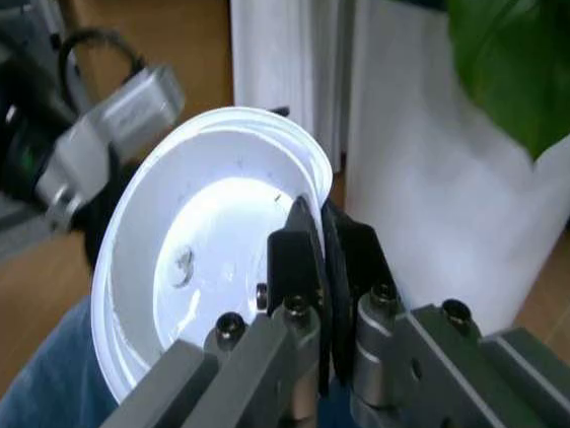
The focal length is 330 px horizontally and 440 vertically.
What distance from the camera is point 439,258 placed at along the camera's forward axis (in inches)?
19.16

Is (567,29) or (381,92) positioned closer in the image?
(567,29)

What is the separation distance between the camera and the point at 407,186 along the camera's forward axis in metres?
0.471

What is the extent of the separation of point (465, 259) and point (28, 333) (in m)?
0.794

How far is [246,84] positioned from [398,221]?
42.5 cm

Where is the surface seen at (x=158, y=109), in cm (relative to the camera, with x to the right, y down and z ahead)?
(-10.1, -6.3, 25.7)

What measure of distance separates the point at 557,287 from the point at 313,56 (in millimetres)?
610

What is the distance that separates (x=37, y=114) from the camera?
7.08 inches

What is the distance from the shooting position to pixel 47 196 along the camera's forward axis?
17.9 cm

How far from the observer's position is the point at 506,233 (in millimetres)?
441

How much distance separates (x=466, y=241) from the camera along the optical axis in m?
0.459

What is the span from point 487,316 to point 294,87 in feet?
1.624

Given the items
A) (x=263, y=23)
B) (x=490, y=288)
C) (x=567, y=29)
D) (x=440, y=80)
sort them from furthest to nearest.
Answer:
(x=263, y=23) → (x=490, y=288) → (x=440, y=80) → (x=567, y=29)

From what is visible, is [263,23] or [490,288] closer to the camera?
[490,288]

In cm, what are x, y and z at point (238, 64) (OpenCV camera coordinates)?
(-10.3, -24.9, 71.9)

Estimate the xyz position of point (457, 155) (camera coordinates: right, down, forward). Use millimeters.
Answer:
(216, -55, 409)

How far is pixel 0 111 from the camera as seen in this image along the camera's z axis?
0.169 metres

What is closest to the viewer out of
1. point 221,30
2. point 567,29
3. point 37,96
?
point 37,96

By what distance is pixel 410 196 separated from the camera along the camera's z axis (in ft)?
1.550

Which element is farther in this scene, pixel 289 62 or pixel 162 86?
pixel 289 62

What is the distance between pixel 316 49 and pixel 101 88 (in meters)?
0.494

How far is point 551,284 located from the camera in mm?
662

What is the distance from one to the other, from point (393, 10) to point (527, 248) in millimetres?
315
